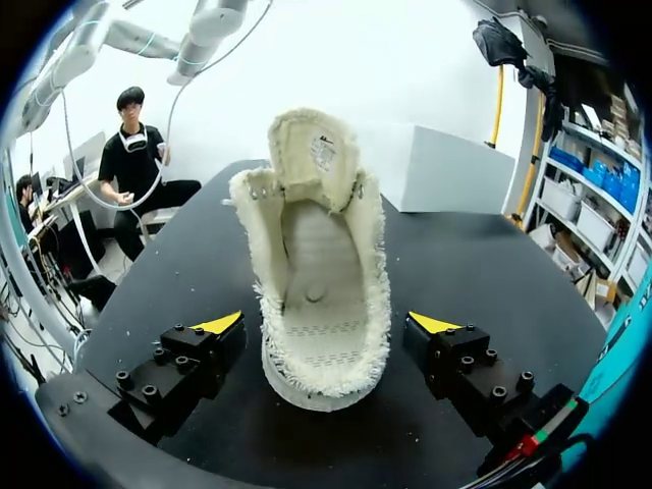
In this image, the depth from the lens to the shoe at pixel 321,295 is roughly 16.3 centimeters.
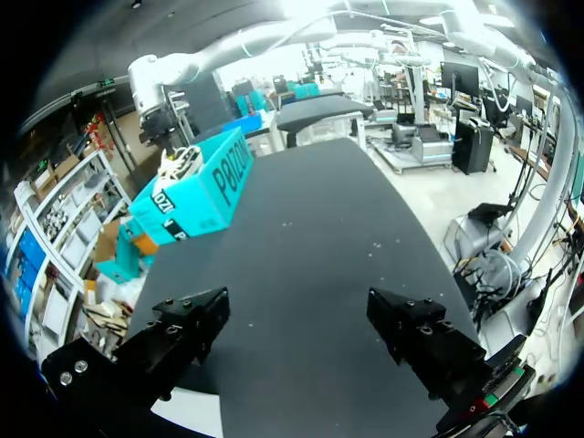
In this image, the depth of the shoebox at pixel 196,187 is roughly 36.4 centimeters.
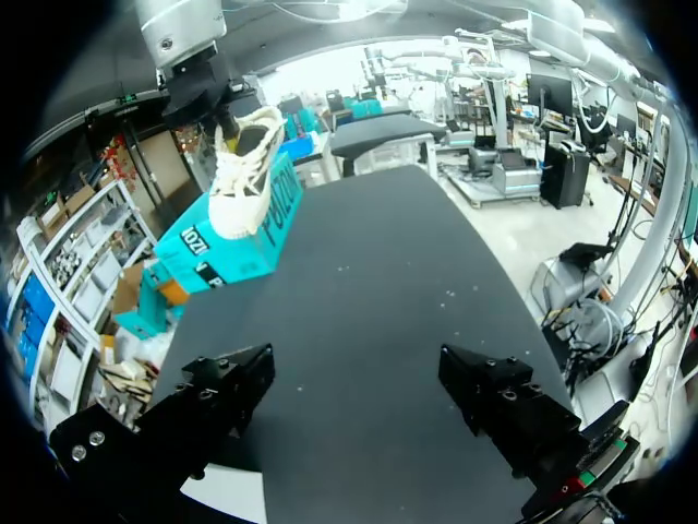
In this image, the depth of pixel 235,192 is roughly 27.6 centimeters.
